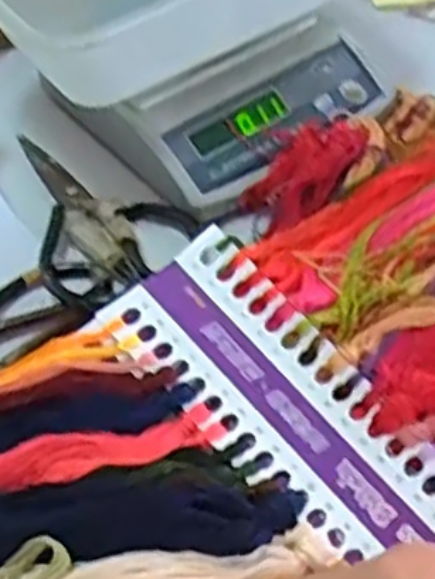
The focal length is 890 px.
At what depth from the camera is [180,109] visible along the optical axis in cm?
65.2

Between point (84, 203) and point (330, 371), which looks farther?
point (84, 203)

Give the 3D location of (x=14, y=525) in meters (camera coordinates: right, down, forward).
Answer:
(-0.095, 0.111, 0.414)

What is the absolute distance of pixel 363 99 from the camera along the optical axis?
67.6cm

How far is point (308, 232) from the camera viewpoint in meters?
0.560

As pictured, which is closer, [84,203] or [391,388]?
[391,388]

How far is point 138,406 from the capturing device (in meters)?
0.460

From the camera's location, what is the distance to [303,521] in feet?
1.436

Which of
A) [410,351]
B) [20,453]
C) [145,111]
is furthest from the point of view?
[145,111]

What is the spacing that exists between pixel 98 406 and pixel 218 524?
9.3 cm

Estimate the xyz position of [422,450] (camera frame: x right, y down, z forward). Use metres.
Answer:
(0.106, 0.083, 0.451)

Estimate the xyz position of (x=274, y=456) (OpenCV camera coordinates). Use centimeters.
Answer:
(2.9, 8.7, 45.5)

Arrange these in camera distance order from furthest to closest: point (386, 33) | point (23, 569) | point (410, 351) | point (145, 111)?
point (386, 33)
point (145, 111)
point (410, 351)
point (23, 569)

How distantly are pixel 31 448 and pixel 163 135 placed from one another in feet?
0.881

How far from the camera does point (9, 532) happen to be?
41.3 cm

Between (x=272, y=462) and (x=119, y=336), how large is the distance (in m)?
0.107

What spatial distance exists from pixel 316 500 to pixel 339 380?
6.6 cm

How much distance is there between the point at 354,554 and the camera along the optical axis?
43.4 centimetres

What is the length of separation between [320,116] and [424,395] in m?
0.270

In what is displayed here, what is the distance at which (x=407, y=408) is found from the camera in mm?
456

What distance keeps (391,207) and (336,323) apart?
0.094 meters

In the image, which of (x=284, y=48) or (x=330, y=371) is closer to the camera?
(x=330, y=371)

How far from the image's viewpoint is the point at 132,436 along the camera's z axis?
17.55 inches
